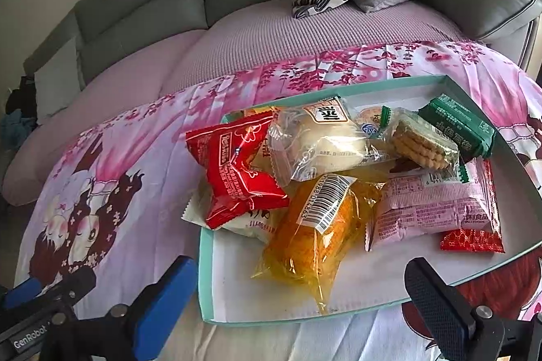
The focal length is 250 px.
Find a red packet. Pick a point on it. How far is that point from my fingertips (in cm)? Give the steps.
Where the fingertips would meet: pixel (301, 253), depth ~ 12.9 cm
Red packet: pixel (225, 148), depth ~ 16.9 cm
Ahead = object depth - fingertip depth = 16.9 - 12.9 = 4.0 cm
Right of the fingertips ~ -5.3 cm
Down from the fingertips ~ -6.2 cm
Straight-line distance = sqrt(ahead**2 + right**2 + down**2) = sqrt(4.0**2 + (-5.3)**2 + (-6.2)**2) = 9.1 cm
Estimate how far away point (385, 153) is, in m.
0.17
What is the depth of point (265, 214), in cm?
20.0
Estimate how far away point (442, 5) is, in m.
0.43
